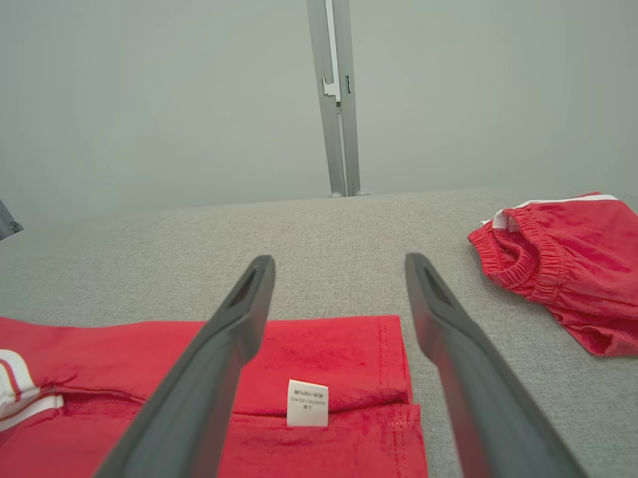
Estimate the distance from the camera to pixel <458, 121>. In centimetres, please. Format: JSON
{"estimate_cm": 69.0}
Find the real distance, not the image one, between pixel <115, 54> and pixel <258, 433>. In centimetres, please. Format: JSON
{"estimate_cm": 80.9}
Find which of pixel <635, 72> and pixel <369, 254> lies farther from the camera. Format: JSON
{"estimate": "pixel <635, 72>"}
Depth estimate for pixel <20, 255>, please. In centimetres, please. Format: JSON
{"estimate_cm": 48.9}
Please give distance of pixel <635, 72> from pixel <369, 254>. In centimetres, please. Format: JSON
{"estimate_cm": 69.5}
How far is pixel <258, 433> from me, looking through this camera, in centimetres? Format: JSON
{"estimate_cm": 21.0}
How far is pixel <115, 54> from me, looking through this camera, in centimetres? Format: JSON
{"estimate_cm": 69.2}
Give me the range from the camera to pixel <157, 279>. In centimetres, please. Format: JSON
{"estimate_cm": 37.2}
